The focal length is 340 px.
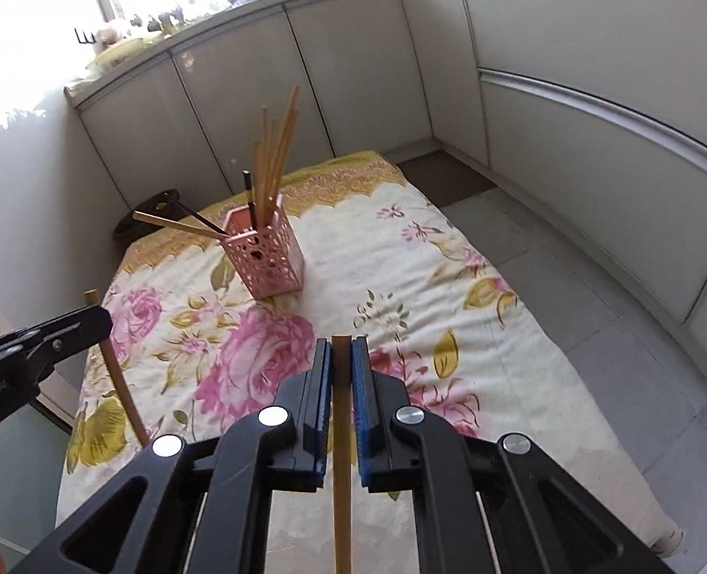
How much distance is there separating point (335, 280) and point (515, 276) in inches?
20.75

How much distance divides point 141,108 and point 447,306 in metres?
1.145

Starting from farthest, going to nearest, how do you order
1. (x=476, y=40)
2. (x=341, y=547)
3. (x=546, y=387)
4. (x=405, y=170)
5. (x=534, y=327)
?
1. (x=405, y=170)
2. (x=476, y=40)
3. (x=534, y=327)
4. (x=546, y=387)
5. (x=341, y=547)

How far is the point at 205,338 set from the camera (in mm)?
408

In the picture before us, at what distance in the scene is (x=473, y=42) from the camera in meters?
0.695

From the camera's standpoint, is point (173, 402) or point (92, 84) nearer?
point (173, 402)

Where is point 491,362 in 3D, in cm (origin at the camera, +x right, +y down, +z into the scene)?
(12.2, 6.8, 28.2)

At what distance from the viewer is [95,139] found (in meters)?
0.870

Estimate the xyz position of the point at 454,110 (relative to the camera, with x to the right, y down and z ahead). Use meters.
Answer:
(0.343, -0.583, 0.998)

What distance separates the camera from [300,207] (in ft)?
1.915

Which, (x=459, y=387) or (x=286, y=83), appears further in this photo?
(x=286, y=83)

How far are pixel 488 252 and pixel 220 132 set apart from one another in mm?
933

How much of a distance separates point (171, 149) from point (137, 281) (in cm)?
69.1

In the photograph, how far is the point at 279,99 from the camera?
3.313 ft

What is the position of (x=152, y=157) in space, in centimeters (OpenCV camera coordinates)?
(-70.6, -45.0, 99.1)

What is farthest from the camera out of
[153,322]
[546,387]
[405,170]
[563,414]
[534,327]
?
[405,170]

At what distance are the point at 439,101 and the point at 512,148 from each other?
40.2 cm

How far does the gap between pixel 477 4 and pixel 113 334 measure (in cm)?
104.8

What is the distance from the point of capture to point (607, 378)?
0.504m

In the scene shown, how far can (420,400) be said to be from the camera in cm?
27.8

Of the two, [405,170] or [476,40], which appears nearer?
[476,40]

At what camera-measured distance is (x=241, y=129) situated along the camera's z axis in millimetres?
1037

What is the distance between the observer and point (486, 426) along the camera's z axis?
243 millimetres
